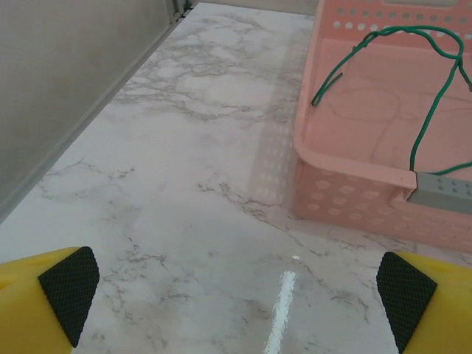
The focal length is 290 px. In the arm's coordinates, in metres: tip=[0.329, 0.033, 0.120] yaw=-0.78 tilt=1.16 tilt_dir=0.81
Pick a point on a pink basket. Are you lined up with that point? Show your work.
Pink basket: at (346, 165)
Going straight down, the gripper lands at: (243, 328)
Gap right in the image ≈ 0.055 m
Gap up in the image ≈ 0.062 m
Image right, in the arm's axes = (cos(yaw), sin(yaw)) = (cos(-0.78), sin(-0.78)) = (0.711, -0.703)
Image up, in the arm's axes = (-sin(yaw), cos(yaw)) = (0.703, 0.711)
Move = gap right · image right + gap up · image up = 0.055 · (0.711, -0.703) + 0.062 · (0.703, 0.711) = (0.083, 0.005) m
Goal = tip + move = (0.329, 0.033) + (0.083, 0.005) = (0.412, 0.038) m
Length of the move = √(0.083² + 0.005²) = 0.083 m
Lined up (within 0.02 m)? 0.083 ≥ 0.02, so no
